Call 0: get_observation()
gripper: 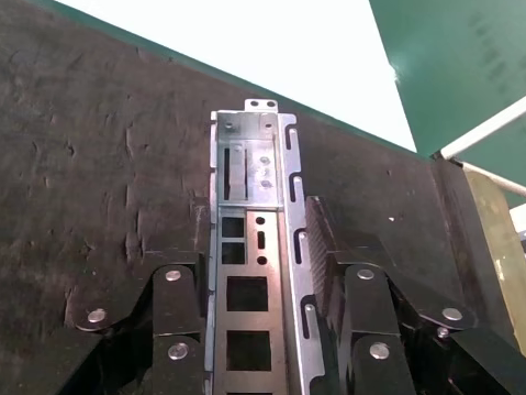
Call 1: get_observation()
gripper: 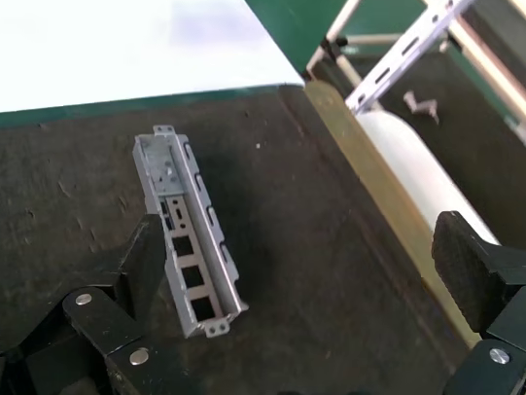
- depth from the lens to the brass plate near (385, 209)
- 33.9cm
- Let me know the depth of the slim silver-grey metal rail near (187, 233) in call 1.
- 25.1cm
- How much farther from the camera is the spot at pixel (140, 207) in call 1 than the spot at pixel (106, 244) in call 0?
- 10.9cm
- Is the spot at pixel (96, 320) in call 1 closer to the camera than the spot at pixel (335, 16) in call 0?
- yes
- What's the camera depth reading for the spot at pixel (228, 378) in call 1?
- 22.7cm
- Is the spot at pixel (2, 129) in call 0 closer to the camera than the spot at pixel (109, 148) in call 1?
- yes
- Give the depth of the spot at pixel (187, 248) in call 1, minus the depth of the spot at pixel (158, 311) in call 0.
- 14.3cm
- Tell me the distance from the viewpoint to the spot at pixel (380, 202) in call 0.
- 25.3cm
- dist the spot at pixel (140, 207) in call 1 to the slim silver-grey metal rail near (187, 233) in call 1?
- 3.6cm
